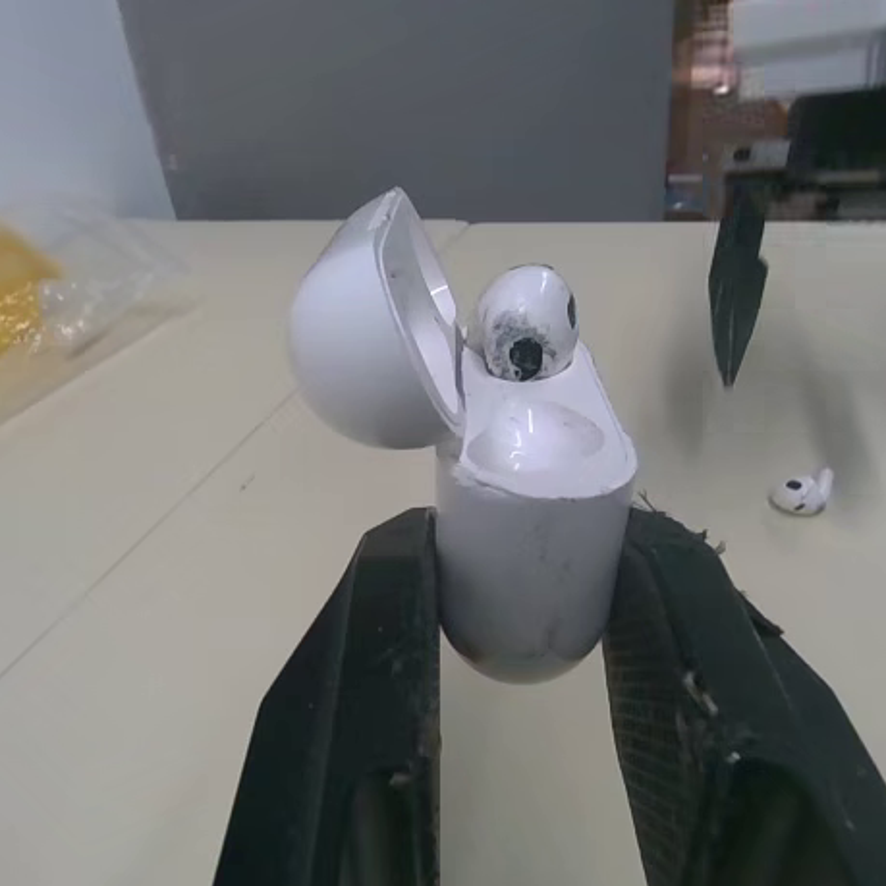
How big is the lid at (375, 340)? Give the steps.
Real span ≈ 2.3 cm
Edges: (336, 233), (414, 447)
Apparent span = sqrt((414 - 336)^2 + (447 - 233)^2) = 228 px
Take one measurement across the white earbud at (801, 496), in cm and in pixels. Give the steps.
Real span ≈ 2.4 cm
Edges: (772, 505), (833, 487)
Apparent span = sqrt((833 - 772)^2 + (505 - 487)^2) = 64 px
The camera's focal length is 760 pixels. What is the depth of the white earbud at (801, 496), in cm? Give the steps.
Distance from the camera = focal length * real span / apparent span = 760 * 2.4 / 64 = 28.5 cm
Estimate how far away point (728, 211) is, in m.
0.267
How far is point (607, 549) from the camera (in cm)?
7.7
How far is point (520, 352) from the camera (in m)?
0.082
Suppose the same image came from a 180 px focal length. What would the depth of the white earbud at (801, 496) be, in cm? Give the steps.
Distance from the camera = focal length * real span / apparent span = 180 * 2.4 / 64 = 6.8 cm
